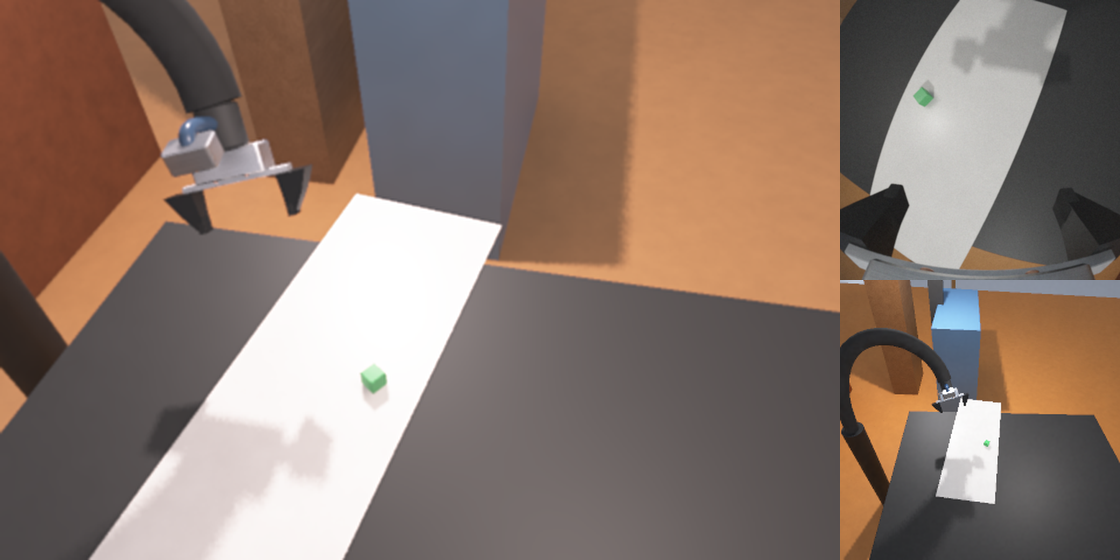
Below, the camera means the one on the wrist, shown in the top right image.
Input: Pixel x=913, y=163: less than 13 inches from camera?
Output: Yes
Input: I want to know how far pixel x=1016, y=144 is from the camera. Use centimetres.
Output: Roughly 22.3 centimetres.
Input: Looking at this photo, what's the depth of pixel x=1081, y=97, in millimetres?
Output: 210 millimetres from the camera.
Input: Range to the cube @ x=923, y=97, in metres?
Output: Maybe 0.236 metres.
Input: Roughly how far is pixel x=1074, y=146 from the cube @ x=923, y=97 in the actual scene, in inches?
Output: That's roughly 9.0 inches.
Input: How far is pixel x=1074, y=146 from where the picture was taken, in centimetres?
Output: 20.7 centimetres from the camera.
